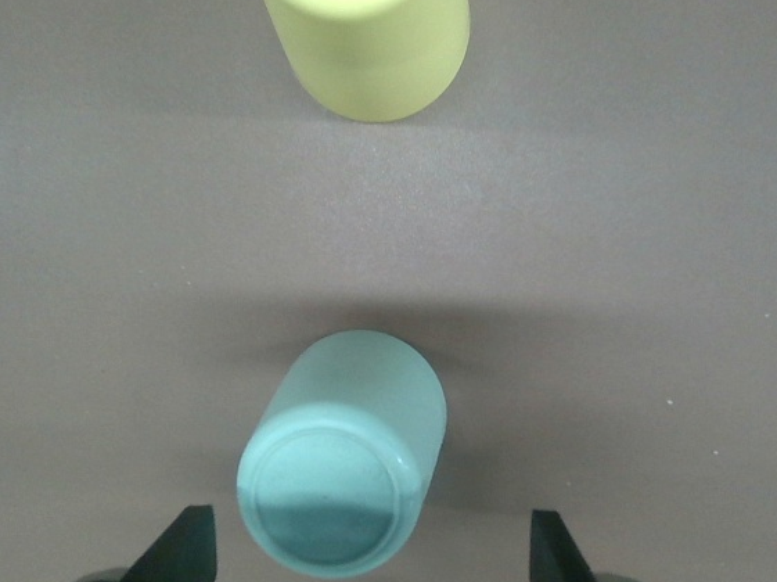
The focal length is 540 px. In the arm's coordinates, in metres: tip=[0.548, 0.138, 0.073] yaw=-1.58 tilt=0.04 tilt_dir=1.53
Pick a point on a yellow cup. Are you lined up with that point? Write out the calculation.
Yellow cup: at (374, 56)
Going straight down, the gripper lands at: (378, 522)
Error right in the image ~ 0.001 m
Error up in the image ~ 0.143 m
Image right, in the arm's axes = (cos(yaw), sin(yaw)) = (cos(-1.58), sin(-1.58)) = (-0.009, -1.000)
Image up, in the arm's axes = (-sin(yaw), cos(yaw)) = (1.000, -0.009)
Move = error right * image right + error up * image up = 0.001 * (-0.009, -1.000) + 0.143 * (1.000, -0.009) = (0.143, -0.002) m
Target = tip + move = (0.548, 0.138) + (0.143, -0.002) = (0.691, 0.136) m
Distance to move = sqrt(0.143**2 + (-0.002)**2) = 0.143 m
Lined up (within 0.02 m)? 0.143 >= 0.02, so no
